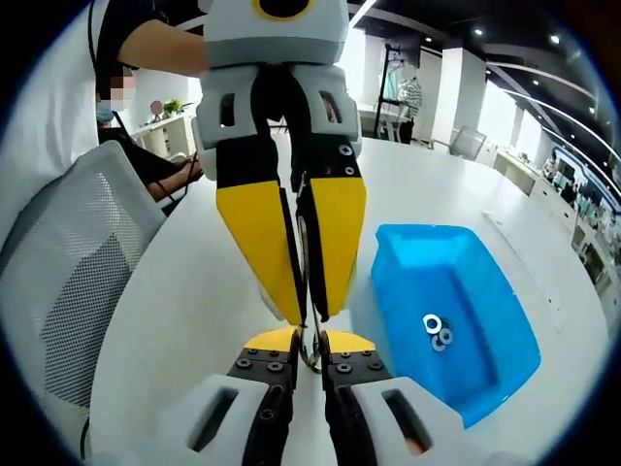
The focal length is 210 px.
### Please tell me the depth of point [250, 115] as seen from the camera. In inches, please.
about 2.8 inches

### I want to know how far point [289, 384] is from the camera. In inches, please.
about 2.3 inches

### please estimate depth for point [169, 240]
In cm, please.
about 21.6 centimeters

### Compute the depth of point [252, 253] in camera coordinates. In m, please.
about 0.059 meters

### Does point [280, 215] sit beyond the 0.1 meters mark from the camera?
no

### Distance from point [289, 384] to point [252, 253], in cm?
about 4.9 centimeters

